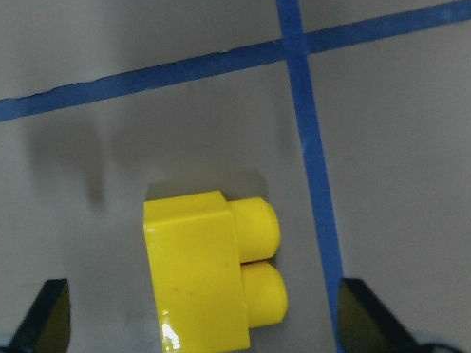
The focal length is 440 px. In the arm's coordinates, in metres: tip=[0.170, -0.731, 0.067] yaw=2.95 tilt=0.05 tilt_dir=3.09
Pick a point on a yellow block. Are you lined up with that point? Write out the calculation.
Yellow block: pixel (200, 237)
Spot straight below the gripper: (199, 258)
Error right in the image ≈ 0.000 m
Error up in the image ≈ 0.009 m
Image right, in the arm's axes = (cos(yaw), sin(yaw)) = (cos(2.95), sin(2.95)) = (-0.982, 0.190)
Image up, in the arm's axes = (-sin(yaw), cos(yaw)) = (-0.190, -0.982)
Move = error right * image right + error up * image up = 0.000 * (-0.982, 0.190) + 0.009 * (-0.190, -0.982) = (-0.002, -0.009) m
New position = tip + move = (0.170, -0.731) + (-0.002, -0.009) = (0.168, -0.740) m
Distance to move = sqrt((-0.002)^2 + (-0.009)^2) = 0.009 m
Lined up (within 0.02 m)? 0.009 < 0.02, so yes
